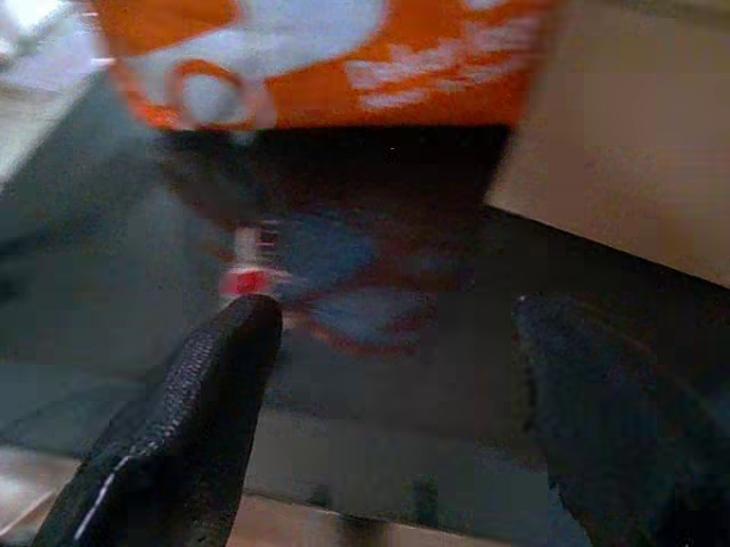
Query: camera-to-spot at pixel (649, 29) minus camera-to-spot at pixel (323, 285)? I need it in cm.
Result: -6.5 cm
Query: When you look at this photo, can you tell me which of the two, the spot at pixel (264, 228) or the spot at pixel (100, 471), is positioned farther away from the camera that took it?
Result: The spot at pixel (264, 228)
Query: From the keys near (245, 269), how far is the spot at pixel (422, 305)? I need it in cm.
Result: 9.4 cm
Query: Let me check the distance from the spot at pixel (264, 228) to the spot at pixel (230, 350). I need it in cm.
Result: 18.6 cm
